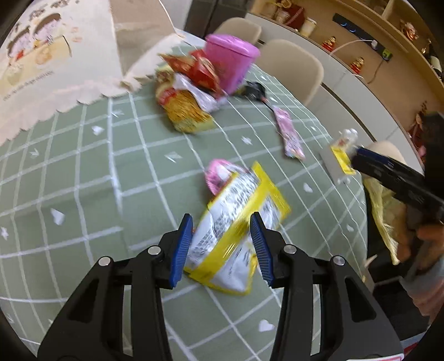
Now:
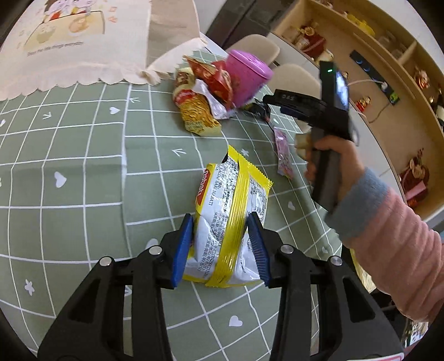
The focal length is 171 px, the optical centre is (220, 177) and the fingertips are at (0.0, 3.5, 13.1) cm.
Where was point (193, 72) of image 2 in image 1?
[172, 68]
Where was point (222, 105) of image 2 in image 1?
[210, 95]
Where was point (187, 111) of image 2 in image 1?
[173, 111]
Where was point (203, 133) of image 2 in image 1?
[195, 130]
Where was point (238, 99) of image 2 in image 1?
[227, 85]
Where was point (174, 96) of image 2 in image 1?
[157, 98]
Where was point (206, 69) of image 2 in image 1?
[184, 62]
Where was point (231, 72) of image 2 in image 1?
[213, 59]
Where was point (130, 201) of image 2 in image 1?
[130, 222]
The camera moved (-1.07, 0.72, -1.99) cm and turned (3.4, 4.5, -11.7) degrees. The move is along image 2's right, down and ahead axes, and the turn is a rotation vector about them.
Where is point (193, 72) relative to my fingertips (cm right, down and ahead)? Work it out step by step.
In image 1: (172, 68)
Lens distortion: significant, but it mostly cancels in the depth
Corrected for the turn = (172, 68) rotated by (-3.4, -4.5, 11.7) degrees = (181, 71)
Parallax in x = 181 − 193 = -12 px
Pixels from centre = 181 − 220 = -39 px
Depth = (focal length × move right − pixels from centre × move ahead) ÷ parallax = (171 × (-1.07) − (-39) × (-1.99)) ÷ (-12) = (-182.97 − 77.61) ÷ (-12) = -260.58 ÷ (-12) = 21.7 cm
Right of the camera ≈ -4.1 cm
Down from the camera ≈ -15.7 cm
From the fingertips = (right, down, depth) − fingertips = (-4.1, -15.7, 21.7) − (0.0, 3.5, 13.1) = (-4.1, -19.2, 8.6) cm
Between the fingers? no
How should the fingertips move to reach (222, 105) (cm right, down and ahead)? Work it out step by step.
In image 1: (210, 95)
Lens distortion: small
Corrected for the turn = (210, 95) rotated by (-3.4, -4.5, 11.7) degrees = (212, 105)
Parallax in x = 212 − 222 = -10 px
Pixels from centre = 212 − 220 = -8 px
Depth = (focal length × move right − pixels from centre × move ahead) ÷ parallax = (171 × (-1.07) − (-8) × (-1.99)) ÷ (-10) = (-182.97 − 15.92) ÷ (-10) = -198.89 ÷ (-10) = 19.9 cm
Right of the camera ≈ 0.3 cm
Down from the camera ≈ -8.9 cm
From the fingertips = (right, down, depth) − fingertips = (0.3, -8.9, 19.9) − (0.0, 3.5, 13.1) = (0.3, -12.4, 6.8) cm
Between the fingers? no
